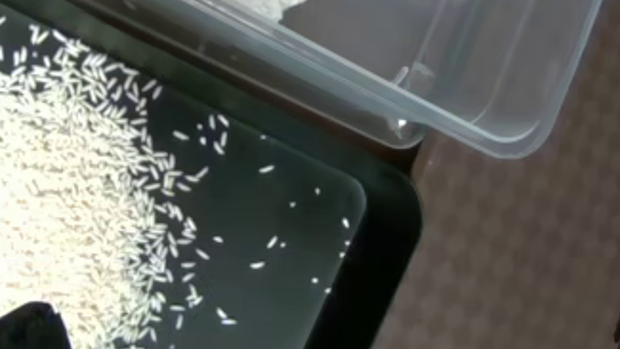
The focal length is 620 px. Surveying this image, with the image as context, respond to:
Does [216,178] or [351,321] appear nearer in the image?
[216,178]

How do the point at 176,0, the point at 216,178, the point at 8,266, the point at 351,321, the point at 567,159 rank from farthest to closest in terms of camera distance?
1. the point at 567,159
2. the point at 351,321
3. the point at 216,178
4. the point at 8,266
5. the point at 176,0

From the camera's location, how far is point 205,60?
0.285 meters

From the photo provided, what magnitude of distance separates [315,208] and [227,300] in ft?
0.198

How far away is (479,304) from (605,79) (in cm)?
15.8

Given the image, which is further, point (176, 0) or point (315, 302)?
point (315, 302)

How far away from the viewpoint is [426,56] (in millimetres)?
324

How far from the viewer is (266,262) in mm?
308

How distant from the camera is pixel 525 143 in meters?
0.235

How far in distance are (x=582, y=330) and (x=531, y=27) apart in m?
0.210

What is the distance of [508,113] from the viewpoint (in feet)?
0.856

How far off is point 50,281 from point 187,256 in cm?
5.8

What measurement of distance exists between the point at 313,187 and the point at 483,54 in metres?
0.110

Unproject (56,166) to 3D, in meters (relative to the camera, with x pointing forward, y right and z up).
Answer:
(0.268, -0.108, 0.004)

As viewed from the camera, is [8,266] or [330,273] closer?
[8,266]

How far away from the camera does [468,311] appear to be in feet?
1.161

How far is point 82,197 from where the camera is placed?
0.274 metres

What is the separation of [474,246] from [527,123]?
0.405 ft

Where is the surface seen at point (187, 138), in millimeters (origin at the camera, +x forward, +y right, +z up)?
(287, -56, 17)

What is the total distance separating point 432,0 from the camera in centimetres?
32.1

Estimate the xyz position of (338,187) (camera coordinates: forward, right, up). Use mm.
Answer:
(317, 15, -6)

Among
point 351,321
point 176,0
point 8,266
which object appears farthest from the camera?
point 351,321

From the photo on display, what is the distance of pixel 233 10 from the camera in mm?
197
